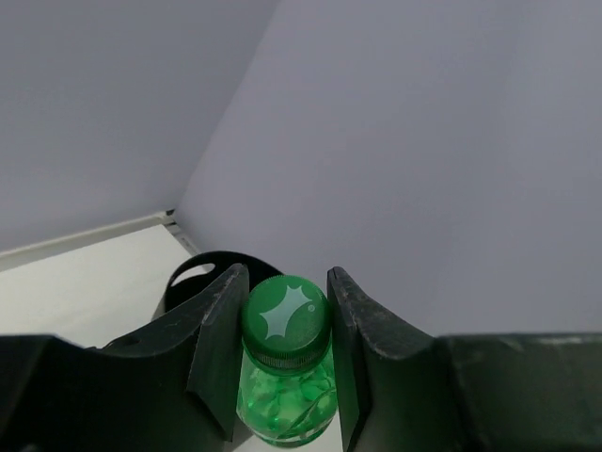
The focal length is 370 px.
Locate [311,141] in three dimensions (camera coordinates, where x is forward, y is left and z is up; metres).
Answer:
(0.640, -0.014, 0.155)

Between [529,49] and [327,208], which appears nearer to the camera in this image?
[529,49]

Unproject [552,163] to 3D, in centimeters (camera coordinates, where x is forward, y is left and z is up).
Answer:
(47.8, -32.7, 8.9)

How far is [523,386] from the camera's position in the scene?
1.22 inches

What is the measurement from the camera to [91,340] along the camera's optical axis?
53.5 centimetres

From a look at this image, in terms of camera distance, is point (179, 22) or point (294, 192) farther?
point (294, 192)

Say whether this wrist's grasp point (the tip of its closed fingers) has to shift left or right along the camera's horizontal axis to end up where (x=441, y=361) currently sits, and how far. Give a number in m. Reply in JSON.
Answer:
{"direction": "right", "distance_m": 0.019}

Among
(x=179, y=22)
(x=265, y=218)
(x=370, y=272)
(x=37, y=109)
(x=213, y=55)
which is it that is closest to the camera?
(x=37, y=109)

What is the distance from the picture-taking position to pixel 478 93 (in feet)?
1.644

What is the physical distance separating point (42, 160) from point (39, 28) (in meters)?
0.184

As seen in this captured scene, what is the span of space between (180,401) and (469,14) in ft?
1.901

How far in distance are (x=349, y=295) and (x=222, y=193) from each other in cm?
68.6

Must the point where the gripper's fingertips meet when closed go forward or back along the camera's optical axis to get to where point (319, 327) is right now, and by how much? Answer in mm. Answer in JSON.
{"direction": "back", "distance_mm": 35}

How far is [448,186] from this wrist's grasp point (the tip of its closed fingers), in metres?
0.465

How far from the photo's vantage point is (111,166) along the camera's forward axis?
59.9 cm

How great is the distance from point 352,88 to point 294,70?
0.110m

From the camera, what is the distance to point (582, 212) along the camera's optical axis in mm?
474

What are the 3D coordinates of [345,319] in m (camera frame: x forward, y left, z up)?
(0.090, -0.010, -0.022)

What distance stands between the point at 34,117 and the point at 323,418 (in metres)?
0.500

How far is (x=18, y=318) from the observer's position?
19.80 inches

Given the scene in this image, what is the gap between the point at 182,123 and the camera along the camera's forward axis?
0.647m

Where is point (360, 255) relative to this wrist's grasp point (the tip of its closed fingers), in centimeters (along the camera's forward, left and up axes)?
(49.8, -10.6, -2.6)

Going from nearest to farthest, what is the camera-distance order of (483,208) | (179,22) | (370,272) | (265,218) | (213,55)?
(179,22) → (483,208) → (213,55) → (370,272) → (265,218)

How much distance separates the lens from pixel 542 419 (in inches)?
1.16

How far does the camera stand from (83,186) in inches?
23.07

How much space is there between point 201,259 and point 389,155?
0.334m
